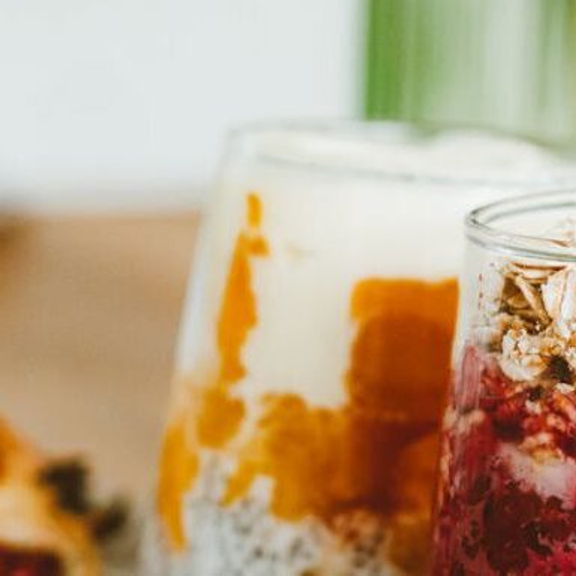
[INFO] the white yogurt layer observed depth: 369 millimeters
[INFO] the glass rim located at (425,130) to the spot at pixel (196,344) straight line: 66 millimeters
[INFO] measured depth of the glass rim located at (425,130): 432 millimeters
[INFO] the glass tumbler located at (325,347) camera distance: 368 millimeters
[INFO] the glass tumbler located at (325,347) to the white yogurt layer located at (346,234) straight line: 18 millimeters
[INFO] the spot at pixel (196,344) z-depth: 392 millimeters
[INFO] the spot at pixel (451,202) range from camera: 366 millimeters
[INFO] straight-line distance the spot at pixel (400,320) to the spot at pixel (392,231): 14 millimeters
